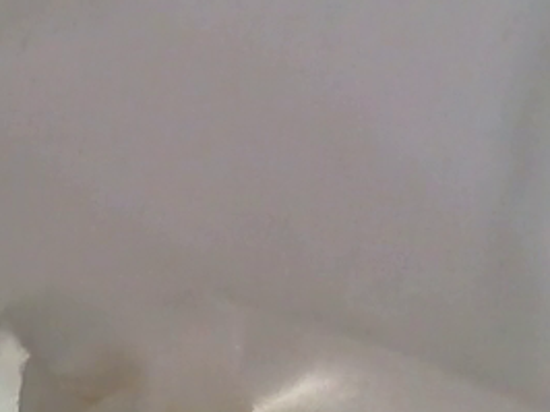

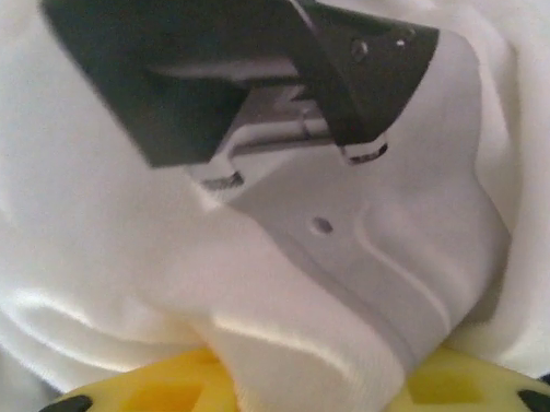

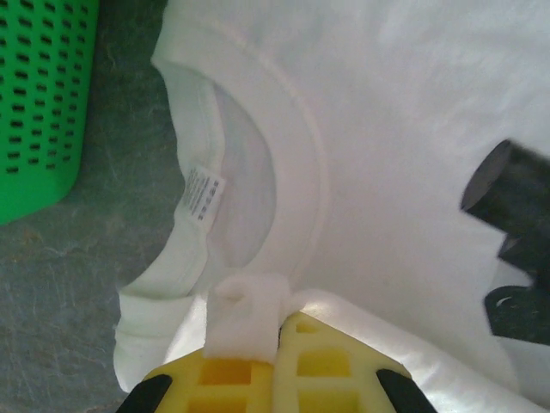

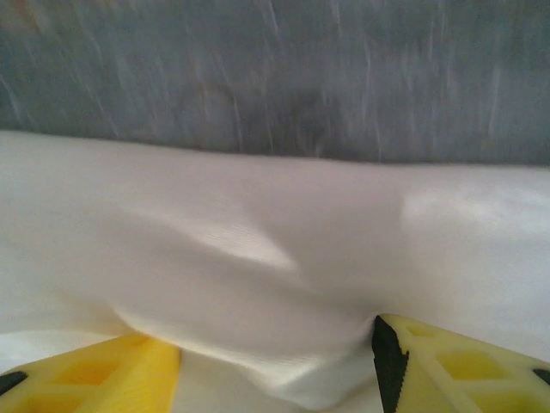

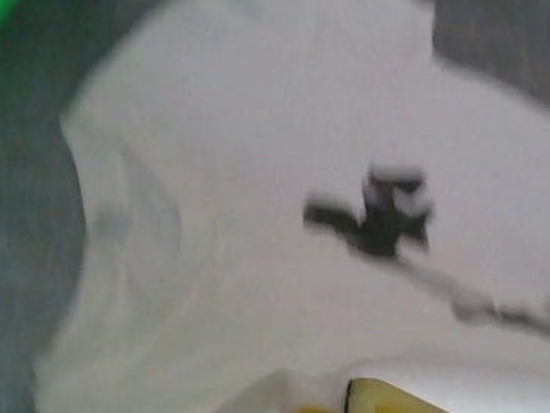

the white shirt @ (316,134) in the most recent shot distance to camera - 47.8 centimetres
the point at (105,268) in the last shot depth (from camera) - 38.5 centimetres
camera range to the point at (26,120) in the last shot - 40.2 centimetres
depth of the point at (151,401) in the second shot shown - 7.2 centimetres
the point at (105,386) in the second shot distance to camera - 7.1 centimetres
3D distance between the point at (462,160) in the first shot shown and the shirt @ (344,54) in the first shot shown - 3.9 centimetres
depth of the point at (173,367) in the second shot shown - 7.6 centimetres
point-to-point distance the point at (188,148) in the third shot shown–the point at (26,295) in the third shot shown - 17.3 centimetres
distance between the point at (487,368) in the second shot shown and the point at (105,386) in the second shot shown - 6.2 centimetres
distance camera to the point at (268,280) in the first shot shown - 20.3 centimetres
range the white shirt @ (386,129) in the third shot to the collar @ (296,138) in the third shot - 4.4 centimetres
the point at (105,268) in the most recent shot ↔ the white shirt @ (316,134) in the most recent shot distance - 19.1 centimetres
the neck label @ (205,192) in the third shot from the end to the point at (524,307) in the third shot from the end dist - 16.7 centimetres
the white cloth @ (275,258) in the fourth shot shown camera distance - 9.2 centimetres
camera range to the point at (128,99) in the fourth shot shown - 8.9 centimetres
